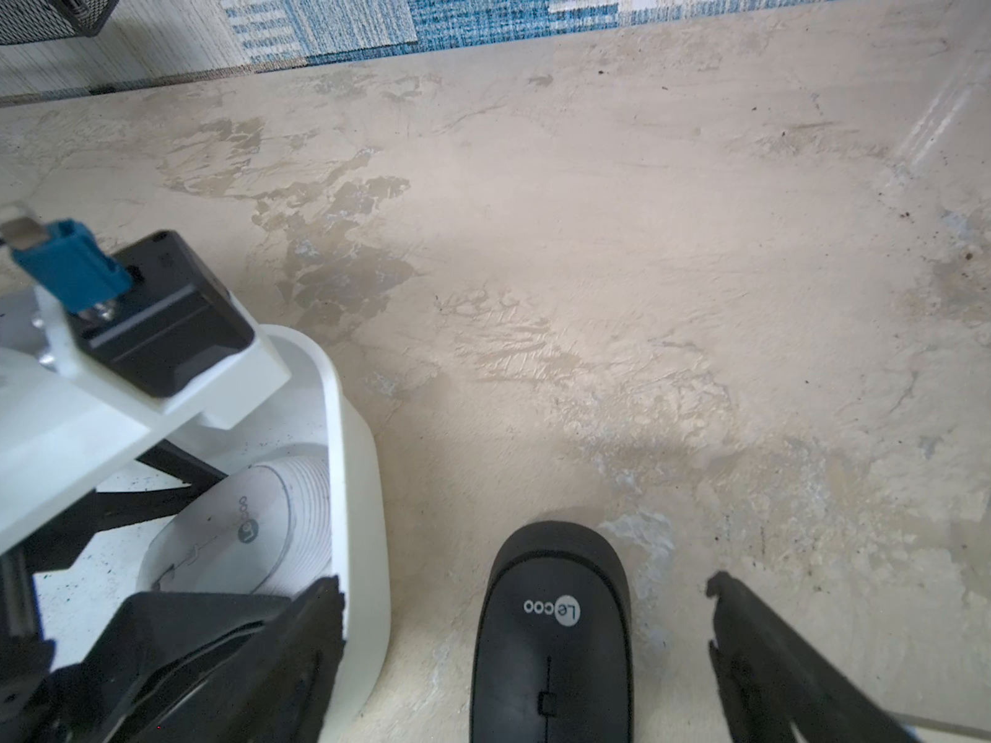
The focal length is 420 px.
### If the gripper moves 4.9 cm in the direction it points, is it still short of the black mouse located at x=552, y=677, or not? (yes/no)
no

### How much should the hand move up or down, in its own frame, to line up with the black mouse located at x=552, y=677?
down by 6.6 cm

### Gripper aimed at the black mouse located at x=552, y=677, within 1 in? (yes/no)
no

